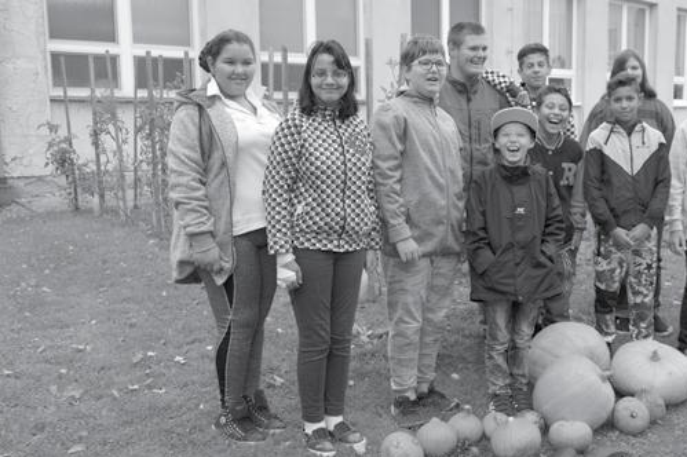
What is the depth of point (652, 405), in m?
5.102
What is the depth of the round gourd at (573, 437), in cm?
464.1
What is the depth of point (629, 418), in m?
4.949
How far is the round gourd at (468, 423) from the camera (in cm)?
466.8
